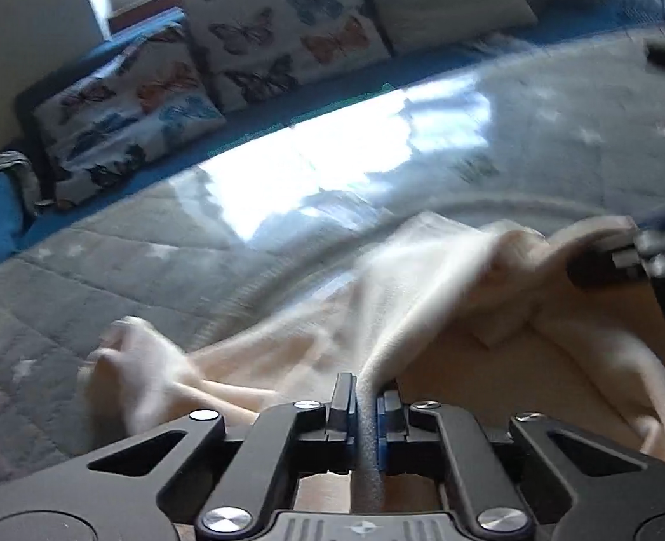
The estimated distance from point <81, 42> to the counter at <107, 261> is 158.8 cm.
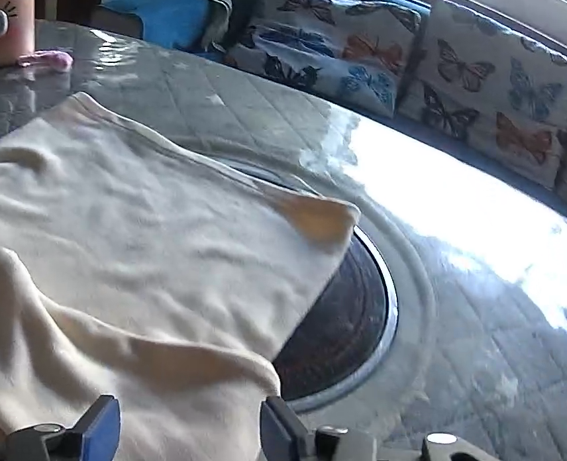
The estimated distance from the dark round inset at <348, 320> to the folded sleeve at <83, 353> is 16.1 cm.
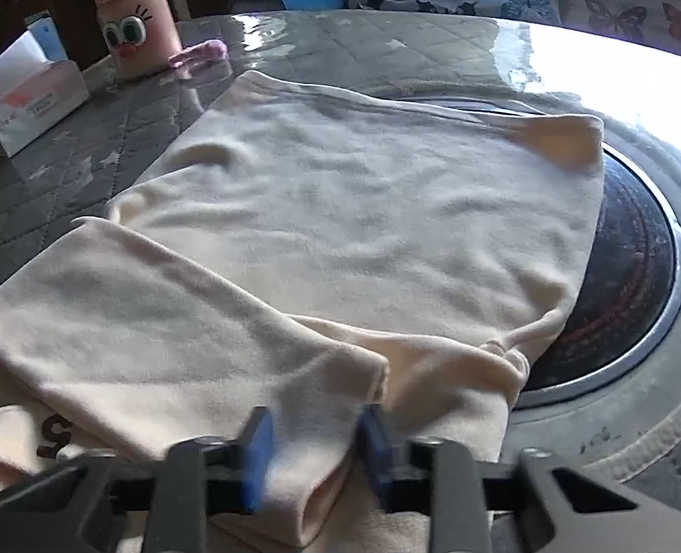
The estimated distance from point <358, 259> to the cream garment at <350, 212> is 3.8 cm.
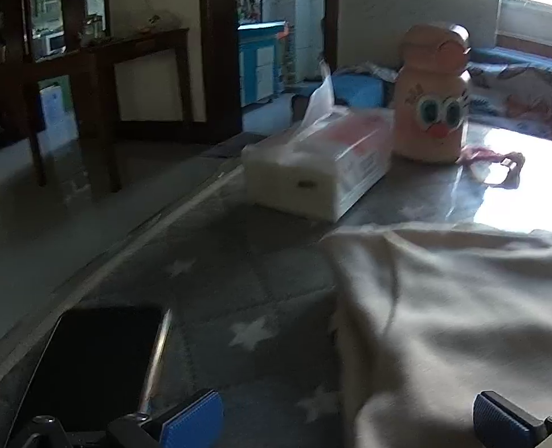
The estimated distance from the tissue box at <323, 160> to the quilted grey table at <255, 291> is 11.0 cm.
